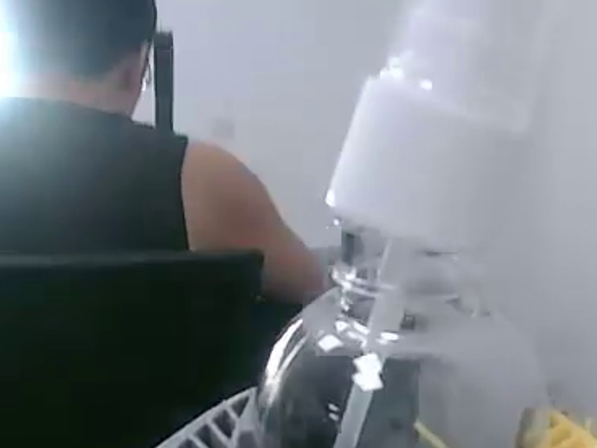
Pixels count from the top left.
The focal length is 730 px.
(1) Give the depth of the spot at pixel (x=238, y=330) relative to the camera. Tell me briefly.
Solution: Depth: 728mm.
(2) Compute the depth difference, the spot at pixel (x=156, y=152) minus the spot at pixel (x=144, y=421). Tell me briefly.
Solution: Looks like 170mm.
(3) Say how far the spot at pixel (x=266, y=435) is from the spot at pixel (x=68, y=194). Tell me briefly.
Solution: About 746mm.
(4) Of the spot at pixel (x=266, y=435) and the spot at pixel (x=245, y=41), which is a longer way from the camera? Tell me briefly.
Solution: The spot at pixel (x=245, y=41) lies farther out.
